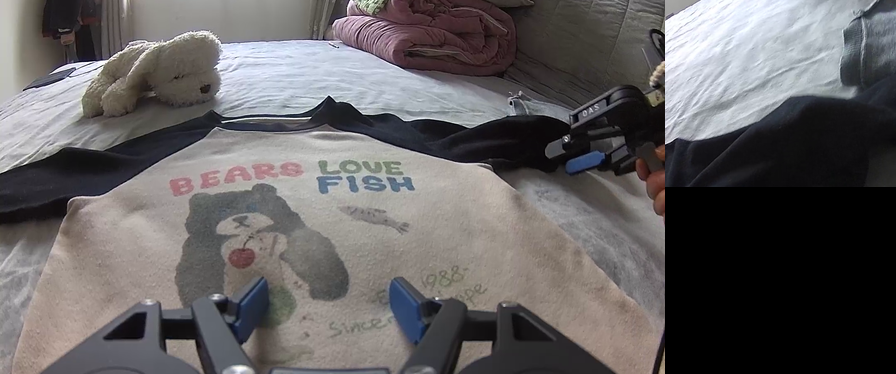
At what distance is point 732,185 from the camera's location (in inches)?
8.51

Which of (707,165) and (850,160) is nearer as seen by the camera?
(850,160)

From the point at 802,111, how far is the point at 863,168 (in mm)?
60

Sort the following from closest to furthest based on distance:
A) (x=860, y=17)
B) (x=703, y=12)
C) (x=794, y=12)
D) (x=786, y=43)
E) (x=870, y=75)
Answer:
(x=870, y=75) < (x=860, y=17) < (x=786, y=43) < (x=794, y=12) < (x=703, y=12)

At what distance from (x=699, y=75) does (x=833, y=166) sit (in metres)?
0.359

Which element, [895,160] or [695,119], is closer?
[895,160]

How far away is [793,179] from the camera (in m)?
0.199

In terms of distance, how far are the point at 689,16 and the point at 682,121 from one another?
0.825m

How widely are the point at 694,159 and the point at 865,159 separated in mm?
188

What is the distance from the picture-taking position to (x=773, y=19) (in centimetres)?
53.8

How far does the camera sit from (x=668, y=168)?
293 mm

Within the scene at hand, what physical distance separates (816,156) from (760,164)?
52 millimetres

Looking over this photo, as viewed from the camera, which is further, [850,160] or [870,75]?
[870,75]

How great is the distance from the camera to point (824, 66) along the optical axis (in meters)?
0.325

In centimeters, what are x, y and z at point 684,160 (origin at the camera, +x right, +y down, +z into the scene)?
(-11.1, 7.3, 28.7)

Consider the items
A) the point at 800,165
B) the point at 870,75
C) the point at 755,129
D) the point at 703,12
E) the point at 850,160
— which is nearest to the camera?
the point at 850,160

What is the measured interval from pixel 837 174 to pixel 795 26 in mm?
330

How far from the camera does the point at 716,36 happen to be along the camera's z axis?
0.627m

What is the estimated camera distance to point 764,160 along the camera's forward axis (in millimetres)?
214

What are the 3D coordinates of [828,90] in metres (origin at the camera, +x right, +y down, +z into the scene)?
(0.051, -0.004, 0.287)

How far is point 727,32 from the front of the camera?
2.009 ft

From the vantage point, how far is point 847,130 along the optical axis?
172 mm

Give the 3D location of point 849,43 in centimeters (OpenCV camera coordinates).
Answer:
(7.0, -5.3, 26.9)
